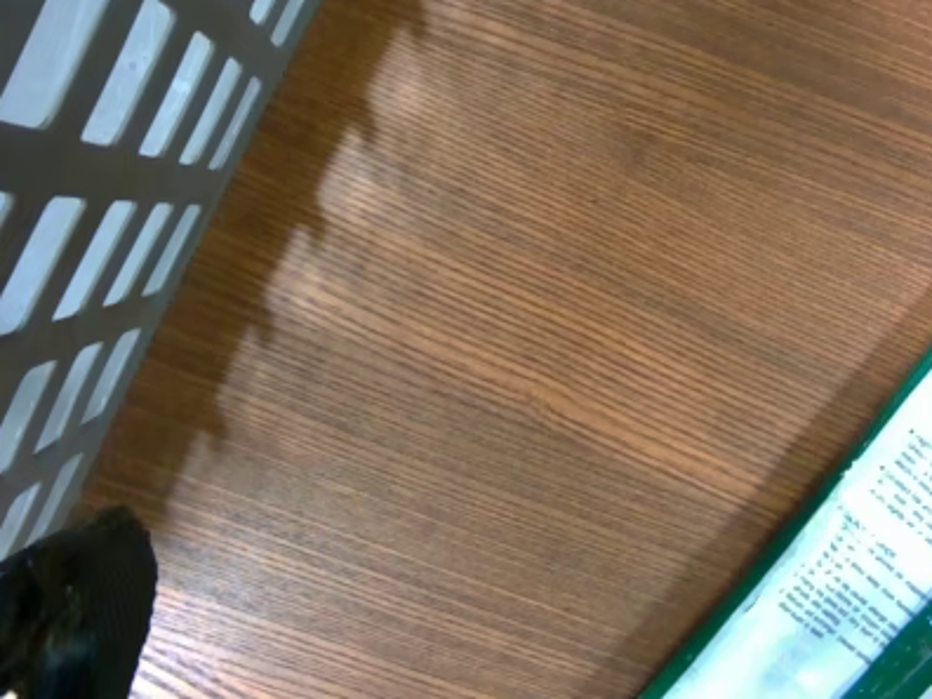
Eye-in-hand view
Are my fingertips within 7 inches of the grey slatted basket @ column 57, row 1?
Yep
